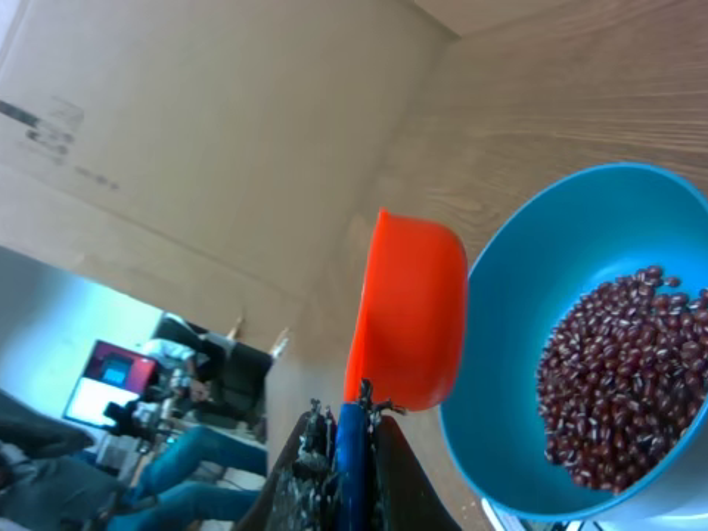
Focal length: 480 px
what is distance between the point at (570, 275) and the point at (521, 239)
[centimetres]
about 3.8 cm
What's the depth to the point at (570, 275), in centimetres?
about 29.0 cm
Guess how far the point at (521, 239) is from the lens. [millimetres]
about 286 mm
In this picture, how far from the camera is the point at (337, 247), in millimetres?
about 1013 mm
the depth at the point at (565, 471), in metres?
about 0.237 m
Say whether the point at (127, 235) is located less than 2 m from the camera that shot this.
yes
